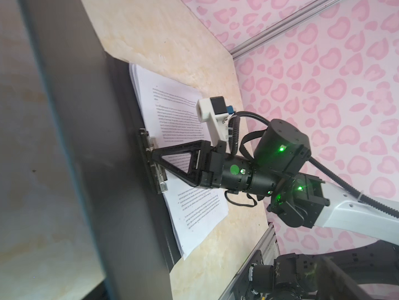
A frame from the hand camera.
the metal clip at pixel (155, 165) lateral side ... Left
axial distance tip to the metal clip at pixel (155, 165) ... 7.5 inches
